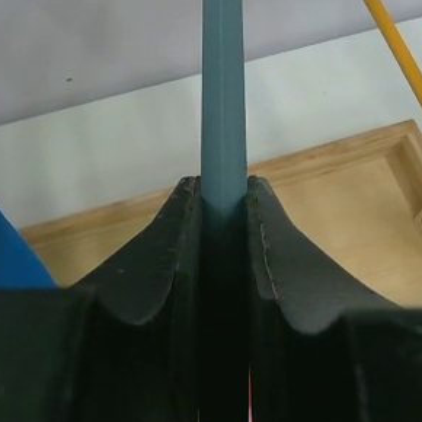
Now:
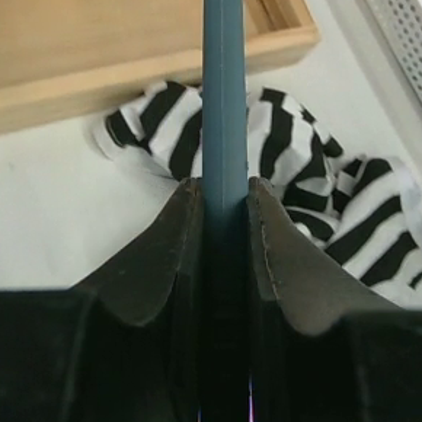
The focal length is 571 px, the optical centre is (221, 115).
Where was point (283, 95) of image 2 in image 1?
out of view
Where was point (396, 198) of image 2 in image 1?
out of view
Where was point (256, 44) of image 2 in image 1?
out of view
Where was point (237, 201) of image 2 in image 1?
on the gripper
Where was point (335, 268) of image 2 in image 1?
on the gripper
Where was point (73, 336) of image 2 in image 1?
on the gripper
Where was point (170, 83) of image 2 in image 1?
hidden
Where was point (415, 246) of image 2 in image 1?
out of view
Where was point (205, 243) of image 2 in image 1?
on the gripper
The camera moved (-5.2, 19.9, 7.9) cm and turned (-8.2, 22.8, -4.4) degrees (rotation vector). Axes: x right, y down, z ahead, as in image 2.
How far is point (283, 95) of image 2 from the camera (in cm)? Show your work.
In image 1: out of view, so can't triangulate
Depth: about 46.0 cm
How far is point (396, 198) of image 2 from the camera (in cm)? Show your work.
In image 1: out of view, so can't triangulate
Depth: about 45.7 cm
